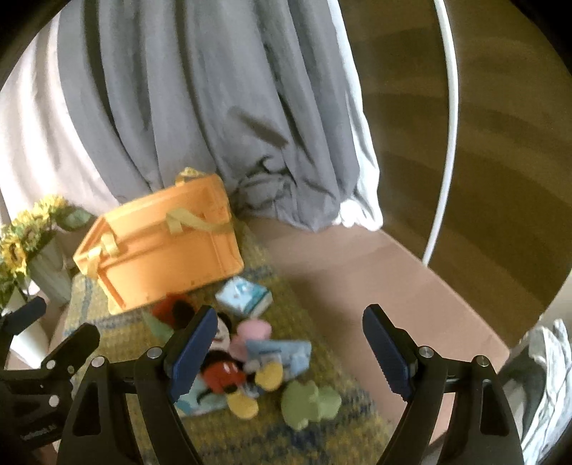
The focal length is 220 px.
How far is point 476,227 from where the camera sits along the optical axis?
9.79 inches

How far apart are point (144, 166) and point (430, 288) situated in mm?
680

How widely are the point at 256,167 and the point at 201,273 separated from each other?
32.2 centimetres

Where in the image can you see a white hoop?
(453,125)

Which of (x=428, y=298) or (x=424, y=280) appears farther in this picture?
(x=424, y=280)

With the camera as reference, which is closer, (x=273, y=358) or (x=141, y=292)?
(x=273, y=358)

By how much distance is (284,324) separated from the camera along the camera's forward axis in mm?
305

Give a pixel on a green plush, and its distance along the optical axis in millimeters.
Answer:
[309, 399], 182 millimeters

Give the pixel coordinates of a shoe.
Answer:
(543, 386)

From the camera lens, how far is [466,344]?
9.04 inches

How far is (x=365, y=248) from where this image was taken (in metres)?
0.445

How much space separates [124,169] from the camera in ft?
1.340

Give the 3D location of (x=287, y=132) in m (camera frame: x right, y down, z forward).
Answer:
(-0.003, -0.241, 0.431)

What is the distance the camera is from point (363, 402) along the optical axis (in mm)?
198

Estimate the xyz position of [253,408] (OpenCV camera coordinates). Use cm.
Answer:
(-3.6, 16.8, 18.0)

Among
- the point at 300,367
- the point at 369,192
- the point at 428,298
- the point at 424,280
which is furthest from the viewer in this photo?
the point at 369,192

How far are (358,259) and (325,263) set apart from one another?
6.7 centimetres

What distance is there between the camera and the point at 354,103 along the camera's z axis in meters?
0.380

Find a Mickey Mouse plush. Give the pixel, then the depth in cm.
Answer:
(222, 361), 21.4 cm

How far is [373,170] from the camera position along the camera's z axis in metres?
0.442

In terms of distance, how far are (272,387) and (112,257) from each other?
0.298 metres
